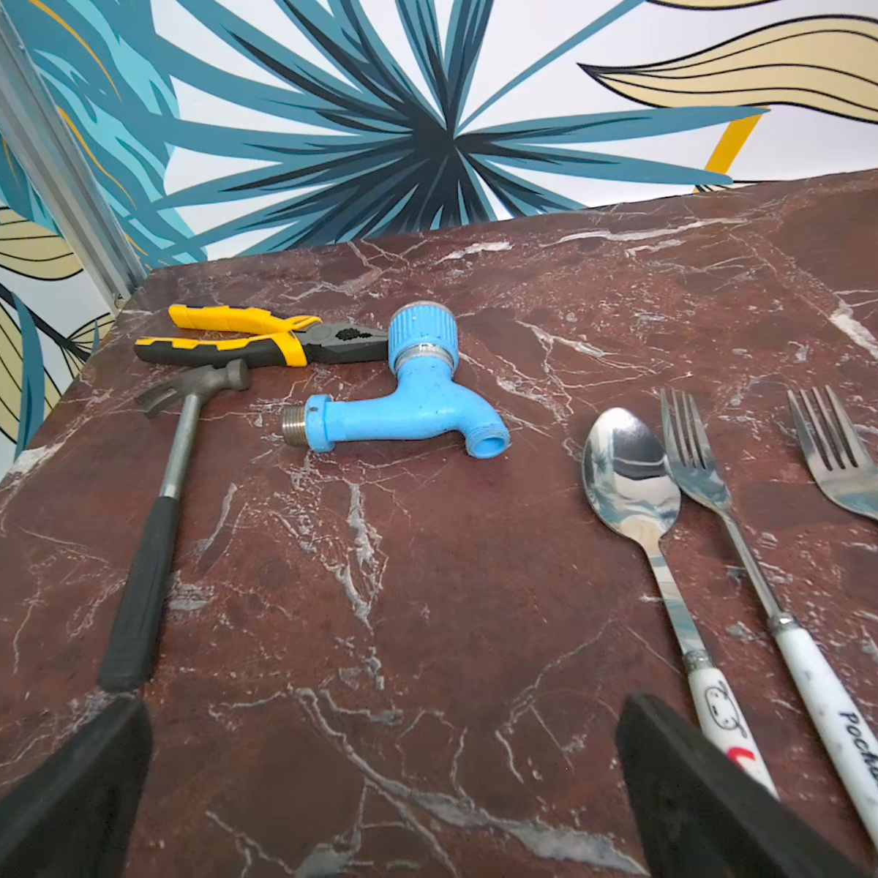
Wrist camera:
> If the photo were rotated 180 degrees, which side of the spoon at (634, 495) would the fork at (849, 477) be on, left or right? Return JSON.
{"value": "left"}
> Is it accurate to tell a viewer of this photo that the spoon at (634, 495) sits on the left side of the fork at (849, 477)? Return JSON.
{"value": "yes"}
